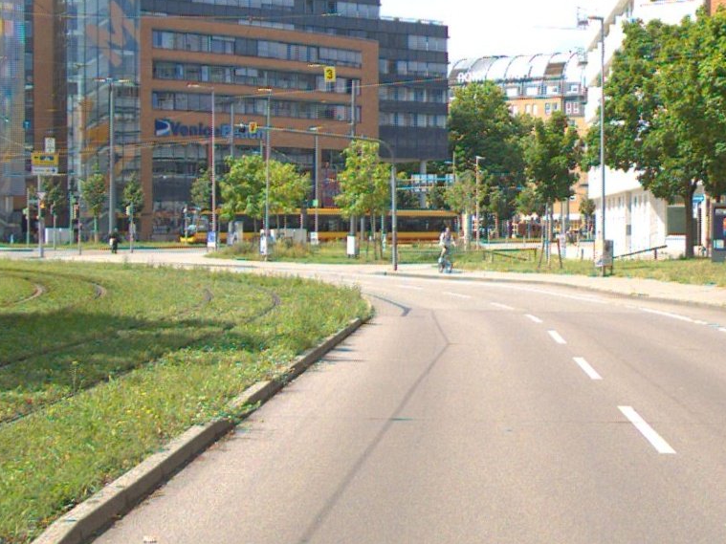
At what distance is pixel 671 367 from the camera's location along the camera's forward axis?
59.1ft

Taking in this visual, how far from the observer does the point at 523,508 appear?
851cm

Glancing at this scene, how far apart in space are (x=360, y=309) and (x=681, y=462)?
1658 cm

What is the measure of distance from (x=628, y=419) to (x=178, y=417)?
3805 millimetres

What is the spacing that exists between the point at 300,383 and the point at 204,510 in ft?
22.4

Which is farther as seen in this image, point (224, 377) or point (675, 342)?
point (675, 342)

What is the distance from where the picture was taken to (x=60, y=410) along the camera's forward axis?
1203cm

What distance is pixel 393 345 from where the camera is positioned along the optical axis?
66.8 feet

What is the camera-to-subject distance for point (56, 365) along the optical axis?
15.7 m

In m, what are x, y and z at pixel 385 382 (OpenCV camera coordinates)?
(0.23, 1.05, 15.47)

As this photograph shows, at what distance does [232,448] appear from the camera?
1067cm

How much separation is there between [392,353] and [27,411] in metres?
7.73

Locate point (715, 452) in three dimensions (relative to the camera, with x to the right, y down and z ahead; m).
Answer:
(2.51, 1.23, 10.86)

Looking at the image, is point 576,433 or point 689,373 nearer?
point 576,433

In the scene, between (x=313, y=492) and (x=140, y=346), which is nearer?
(x=313, y=492)

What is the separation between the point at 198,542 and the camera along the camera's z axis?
296 inches

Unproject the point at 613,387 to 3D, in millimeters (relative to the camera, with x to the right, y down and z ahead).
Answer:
(2531, 1113, 15459)

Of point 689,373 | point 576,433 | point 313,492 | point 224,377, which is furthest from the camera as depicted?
point 689,373

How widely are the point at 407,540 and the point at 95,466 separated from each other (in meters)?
2.32

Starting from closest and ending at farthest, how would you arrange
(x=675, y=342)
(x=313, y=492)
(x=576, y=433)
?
(x=313, y=492) → (x=576, y=433) → (x=675, y=342)

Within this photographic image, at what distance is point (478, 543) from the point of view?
757 centimetres

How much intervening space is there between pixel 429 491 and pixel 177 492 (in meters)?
1.44

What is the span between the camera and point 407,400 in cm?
1412
